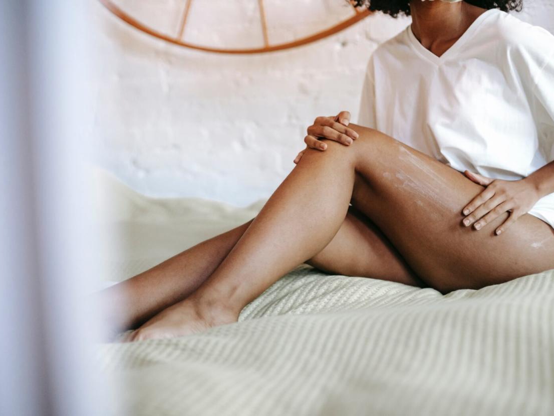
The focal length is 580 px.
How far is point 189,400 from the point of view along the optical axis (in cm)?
39

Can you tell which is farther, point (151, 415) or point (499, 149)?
point (499, 149)

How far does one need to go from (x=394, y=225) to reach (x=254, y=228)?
8.5 inches

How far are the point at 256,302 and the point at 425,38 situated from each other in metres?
0.54

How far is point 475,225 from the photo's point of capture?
2.52 ft

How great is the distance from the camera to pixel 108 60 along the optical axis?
1962mm

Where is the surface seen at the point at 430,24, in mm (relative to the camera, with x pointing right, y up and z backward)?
(257, 307, -966)

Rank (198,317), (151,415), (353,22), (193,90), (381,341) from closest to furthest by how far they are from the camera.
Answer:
(151,415) → (381,341) → (198,317) → (353,22) → (193,90)

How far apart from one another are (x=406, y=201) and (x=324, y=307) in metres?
0.19

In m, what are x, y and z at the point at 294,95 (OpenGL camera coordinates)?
(0.06, 0.35, -1.81)

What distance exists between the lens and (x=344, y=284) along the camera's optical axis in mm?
802

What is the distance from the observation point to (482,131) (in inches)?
34.5

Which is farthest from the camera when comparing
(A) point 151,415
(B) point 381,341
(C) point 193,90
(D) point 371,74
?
(C) point 193,90

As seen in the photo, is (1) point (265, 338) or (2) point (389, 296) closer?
(1) point (265, 338)

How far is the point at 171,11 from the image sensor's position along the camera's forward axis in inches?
75.4

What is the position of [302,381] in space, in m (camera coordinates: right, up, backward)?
(0.02, -0.13, -0.45)

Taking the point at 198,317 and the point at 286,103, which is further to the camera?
the point at 286,103

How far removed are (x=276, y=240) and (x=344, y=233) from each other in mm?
169

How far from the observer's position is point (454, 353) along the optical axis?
0.44 meters

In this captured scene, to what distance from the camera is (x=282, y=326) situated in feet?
1.77

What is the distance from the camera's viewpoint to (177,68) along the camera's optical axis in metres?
1.94

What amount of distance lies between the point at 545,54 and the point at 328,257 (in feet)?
1.39

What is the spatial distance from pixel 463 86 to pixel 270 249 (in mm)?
425
